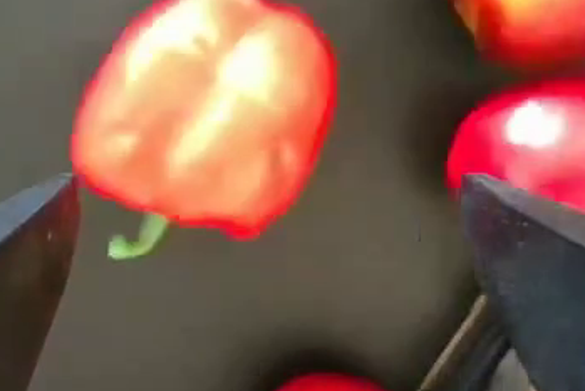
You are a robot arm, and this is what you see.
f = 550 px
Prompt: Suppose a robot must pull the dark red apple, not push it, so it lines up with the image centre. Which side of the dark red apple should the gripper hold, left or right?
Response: left

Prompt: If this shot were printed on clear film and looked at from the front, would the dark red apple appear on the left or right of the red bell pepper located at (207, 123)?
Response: right

